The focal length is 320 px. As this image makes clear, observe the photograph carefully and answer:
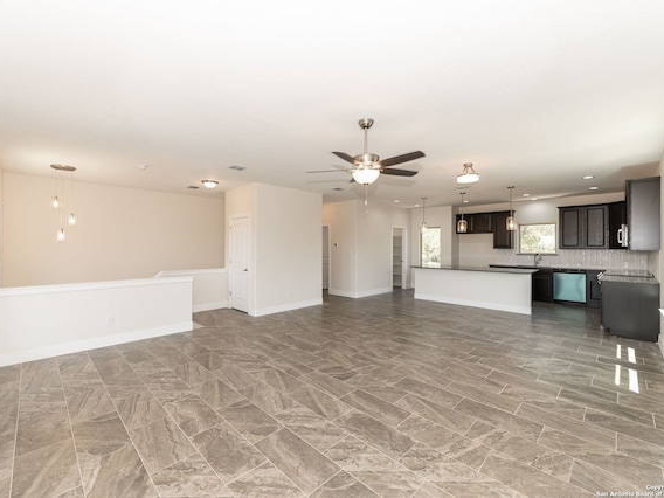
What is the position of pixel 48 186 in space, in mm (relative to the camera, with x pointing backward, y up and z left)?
(-6077, 1208, 5482)

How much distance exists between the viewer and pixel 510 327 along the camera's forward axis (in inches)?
224

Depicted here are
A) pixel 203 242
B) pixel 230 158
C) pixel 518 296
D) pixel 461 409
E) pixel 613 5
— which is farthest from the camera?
pixel 203 242

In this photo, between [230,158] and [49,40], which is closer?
[49,40]

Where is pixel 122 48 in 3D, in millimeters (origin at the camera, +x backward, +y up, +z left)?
(-2132, 1347, 1414)

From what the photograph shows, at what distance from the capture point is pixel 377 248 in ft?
31.5

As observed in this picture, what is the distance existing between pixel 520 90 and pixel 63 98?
3998mm

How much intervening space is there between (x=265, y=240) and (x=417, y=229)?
6067 millimetres

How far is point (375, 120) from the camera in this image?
3379mm

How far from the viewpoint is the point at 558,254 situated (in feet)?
28.6

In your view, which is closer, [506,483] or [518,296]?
[506,483]

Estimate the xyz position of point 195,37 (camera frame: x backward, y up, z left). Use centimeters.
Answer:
(-204, 135, 87)

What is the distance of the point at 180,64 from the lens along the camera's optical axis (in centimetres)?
234

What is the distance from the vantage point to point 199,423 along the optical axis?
101 inches

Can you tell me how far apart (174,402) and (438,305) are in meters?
6.23

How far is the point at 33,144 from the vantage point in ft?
13.3

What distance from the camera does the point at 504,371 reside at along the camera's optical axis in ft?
12.3

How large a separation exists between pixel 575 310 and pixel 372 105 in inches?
277

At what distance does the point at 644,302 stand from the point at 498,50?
4.93 meters

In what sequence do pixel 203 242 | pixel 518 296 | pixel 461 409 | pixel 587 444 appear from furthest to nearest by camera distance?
pixel 203 242 → pixel 518 296 → pixel 461 409 → pixel 587 444

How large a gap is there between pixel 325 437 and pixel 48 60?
11.2 feet

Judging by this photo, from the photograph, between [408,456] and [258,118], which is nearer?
[408,456]

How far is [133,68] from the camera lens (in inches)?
93.6
